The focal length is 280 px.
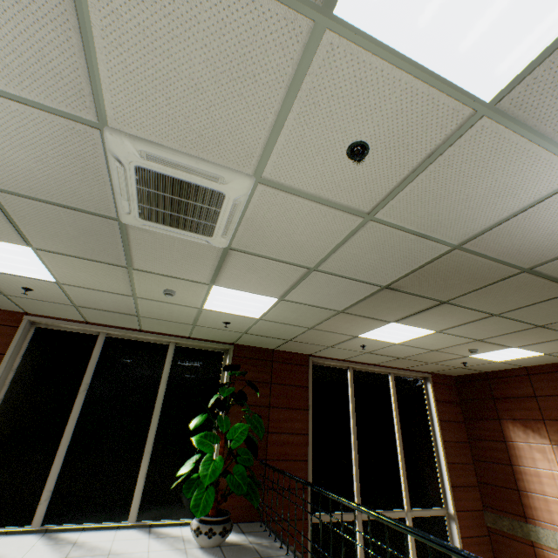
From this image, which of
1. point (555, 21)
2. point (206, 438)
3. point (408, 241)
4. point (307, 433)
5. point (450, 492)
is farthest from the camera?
point (450, 492)

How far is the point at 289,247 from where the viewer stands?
2.82m

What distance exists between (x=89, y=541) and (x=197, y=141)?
5709mm

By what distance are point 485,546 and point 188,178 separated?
10.4 m

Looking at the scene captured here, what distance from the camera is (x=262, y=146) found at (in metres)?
1.81

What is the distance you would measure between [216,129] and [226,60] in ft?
1.28

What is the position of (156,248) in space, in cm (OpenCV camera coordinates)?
(-131, -33, 298)

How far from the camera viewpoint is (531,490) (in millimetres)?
6375

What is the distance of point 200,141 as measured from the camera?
5.90 feet

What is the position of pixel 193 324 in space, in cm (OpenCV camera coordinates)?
(-167, 89, 544)

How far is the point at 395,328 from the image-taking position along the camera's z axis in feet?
16.1

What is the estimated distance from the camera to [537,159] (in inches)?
70.1

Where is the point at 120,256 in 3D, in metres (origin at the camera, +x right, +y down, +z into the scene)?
(-1.81, -0.25, 3.19)

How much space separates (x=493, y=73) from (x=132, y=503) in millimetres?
7043

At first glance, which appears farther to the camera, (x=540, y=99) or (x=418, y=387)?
(x=418, y=387)

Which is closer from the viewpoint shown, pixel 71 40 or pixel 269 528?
pixel 71 40

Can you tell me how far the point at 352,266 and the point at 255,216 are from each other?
1.28 meters

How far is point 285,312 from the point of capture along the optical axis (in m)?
4.51

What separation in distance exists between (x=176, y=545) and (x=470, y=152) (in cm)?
598

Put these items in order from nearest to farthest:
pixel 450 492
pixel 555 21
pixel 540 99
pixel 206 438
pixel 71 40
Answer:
pixel 555 21 → pixel 71 40 → pixel 540 99 → pixel 206 438 → pixel 450 492

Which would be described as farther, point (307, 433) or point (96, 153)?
point (307, 433)

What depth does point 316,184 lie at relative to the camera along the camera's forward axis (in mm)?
2062

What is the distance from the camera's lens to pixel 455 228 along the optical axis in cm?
242
